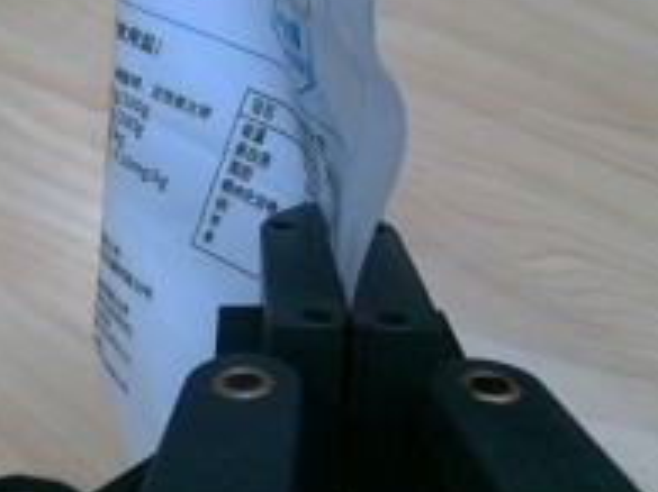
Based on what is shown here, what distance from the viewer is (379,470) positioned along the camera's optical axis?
8.2cm

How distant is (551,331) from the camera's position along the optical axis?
0.226 m

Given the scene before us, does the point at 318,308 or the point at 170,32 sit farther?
the point at 170,32

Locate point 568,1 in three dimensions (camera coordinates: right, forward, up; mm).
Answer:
(98, 314, 102)

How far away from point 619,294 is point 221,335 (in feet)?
0.585

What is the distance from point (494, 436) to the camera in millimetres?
67

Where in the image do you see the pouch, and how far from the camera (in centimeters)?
(231, 92), 11.4 centimeters

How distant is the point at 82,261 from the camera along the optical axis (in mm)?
222

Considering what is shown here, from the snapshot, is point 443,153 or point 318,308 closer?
point 318,308

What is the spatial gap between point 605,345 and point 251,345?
6.48 inches

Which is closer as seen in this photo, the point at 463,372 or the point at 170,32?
the point at 463,372

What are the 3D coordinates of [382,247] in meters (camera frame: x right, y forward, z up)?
(0.007, 0.104, 0.000)

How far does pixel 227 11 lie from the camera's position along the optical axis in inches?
4.31

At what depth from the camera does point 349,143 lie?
0.096 m

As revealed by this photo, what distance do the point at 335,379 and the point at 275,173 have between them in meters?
0.045

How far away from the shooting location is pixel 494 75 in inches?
11.19

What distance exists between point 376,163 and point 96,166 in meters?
0.170

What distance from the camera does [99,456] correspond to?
0.189m
